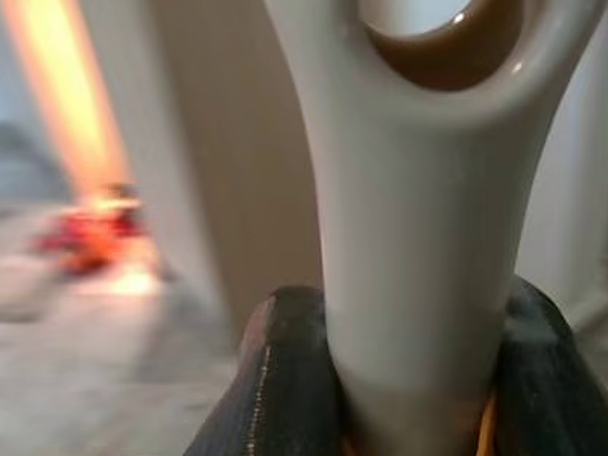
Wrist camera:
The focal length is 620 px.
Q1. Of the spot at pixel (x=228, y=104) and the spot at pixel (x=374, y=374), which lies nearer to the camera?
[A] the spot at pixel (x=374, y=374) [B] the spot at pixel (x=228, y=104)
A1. A

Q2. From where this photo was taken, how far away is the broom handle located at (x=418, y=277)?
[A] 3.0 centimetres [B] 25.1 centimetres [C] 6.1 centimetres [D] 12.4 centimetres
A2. C

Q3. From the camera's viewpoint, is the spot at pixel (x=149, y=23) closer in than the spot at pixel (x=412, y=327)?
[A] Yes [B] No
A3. B

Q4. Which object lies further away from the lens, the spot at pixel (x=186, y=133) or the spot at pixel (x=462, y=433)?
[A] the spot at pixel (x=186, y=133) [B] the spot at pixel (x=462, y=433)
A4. A

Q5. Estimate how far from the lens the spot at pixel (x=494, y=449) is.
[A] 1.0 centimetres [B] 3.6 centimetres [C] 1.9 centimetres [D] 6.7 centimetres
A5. D

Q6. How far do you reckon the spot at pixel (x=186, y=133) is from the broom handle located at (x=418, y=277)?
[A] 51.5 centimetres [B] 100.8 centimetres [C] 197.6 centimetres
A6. B

